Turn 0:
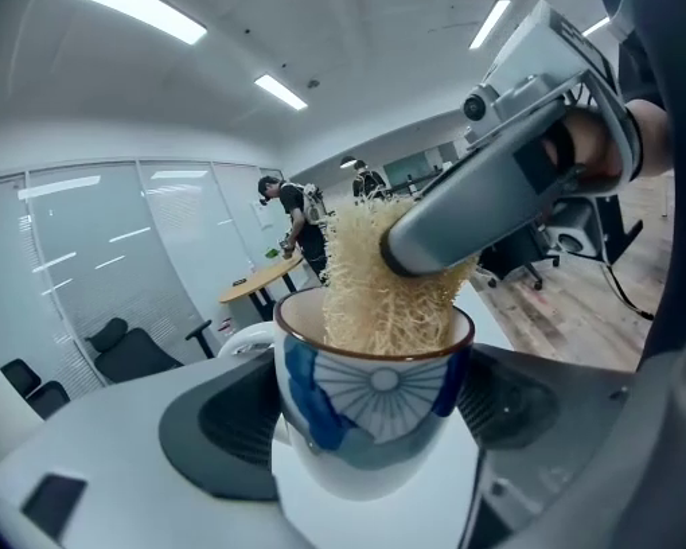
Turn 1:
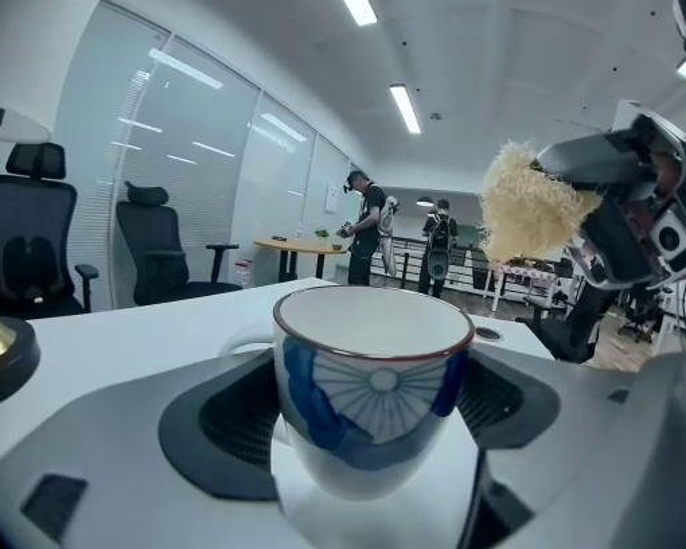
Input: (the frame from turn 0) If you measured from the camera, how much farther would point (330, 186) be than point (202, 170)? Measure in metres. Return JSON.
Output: {"value_m": 3.36}
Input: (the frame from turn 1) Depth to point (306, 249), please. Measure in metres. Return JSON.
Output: {"value_m": 1.78}
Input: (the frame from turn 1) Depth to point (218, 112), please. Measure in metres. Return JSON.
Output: {"value_m": 1.39}
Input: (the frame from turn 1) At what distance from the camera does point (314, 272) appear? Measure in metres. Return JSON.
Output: {"value_m": 3.35}
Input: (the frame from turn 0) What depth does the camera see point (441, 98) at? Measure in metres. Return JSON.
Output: {"value_m": 2.92}
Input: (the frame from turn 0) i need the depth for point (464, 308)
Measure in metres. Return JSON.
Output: {"value_m": 0.41}
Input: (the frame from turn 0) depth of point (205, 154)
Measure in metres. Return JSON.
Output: {"value_m": 2.24}
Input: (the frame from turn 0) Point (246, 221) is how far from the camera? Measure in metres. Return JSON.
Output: {"value_m": 2.81}
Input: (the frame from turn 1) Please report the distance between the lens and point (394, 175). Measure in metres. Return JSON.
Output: {"value_m": 4.22}
